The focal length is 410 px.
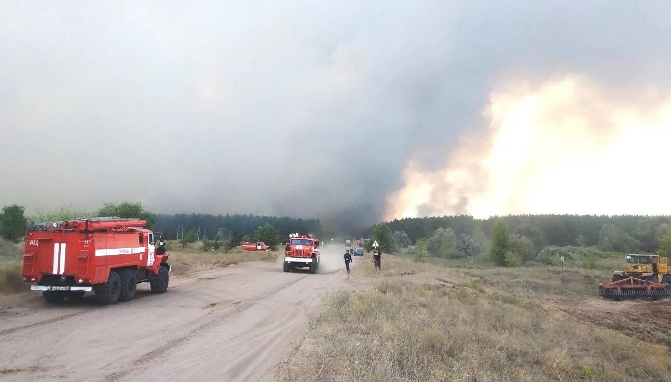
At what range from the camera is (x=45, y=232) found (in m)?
14.5

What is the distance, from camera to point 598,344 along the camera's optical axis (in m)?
13.6

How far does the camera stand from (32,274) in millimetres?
14305

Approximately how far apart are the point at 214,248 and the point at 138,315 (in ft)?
180

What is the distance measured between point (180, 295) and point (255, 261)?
2899 cm

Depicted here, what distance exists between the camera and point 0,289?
16.2m

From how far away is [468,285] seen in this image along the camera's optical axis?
27688mm

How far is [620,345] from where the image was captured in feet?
44.5

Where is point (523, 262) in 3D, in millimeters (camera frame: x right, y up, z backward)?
(33875, -12925, -73500)

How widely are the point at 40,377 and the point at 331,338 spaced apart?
18.3 feet

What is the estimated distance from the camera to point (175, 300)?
1708 cm

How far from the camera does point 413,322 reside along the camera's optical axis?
36.1 feet

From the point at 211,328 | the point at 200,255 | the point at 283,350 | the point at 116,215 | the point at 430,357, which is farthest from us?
the point at 116,215

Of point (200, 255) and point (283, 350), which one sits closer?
point (283, 350)

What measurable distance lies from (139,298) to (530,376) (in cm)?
1557

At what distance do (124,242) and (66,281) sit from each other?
266cm

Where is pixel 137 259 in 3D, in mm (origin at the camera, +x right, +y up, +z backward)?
(-8503, -2949, -17531)

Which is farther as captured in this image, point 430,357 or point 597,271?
point 597,271

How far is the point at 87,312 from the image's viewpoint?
13742mm

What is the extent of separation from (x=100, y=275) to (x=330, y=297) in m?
8.90

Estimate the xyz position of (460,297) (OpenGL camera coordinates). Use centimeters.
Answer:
(623, -529, -2036)

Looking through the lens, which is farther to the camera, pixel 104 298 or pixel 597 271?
pixel 597 271

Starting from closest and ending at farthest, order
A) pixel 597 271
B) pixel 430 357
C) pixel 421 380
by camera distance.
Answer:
pixel 421 380
pixel 430 357
pixel 597 271
